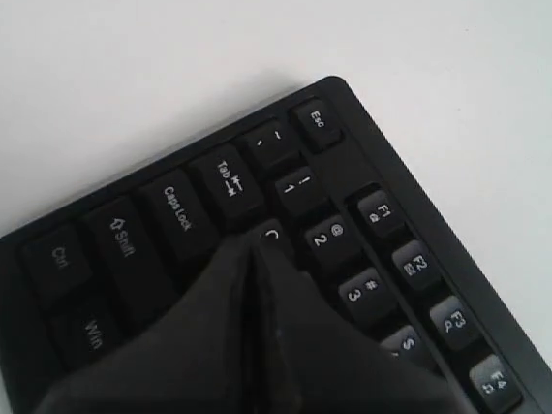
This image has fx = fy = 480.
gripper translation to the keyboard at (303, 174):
Right by 19 millimetres, up by 14 millimetres, forward by 47 millimetres
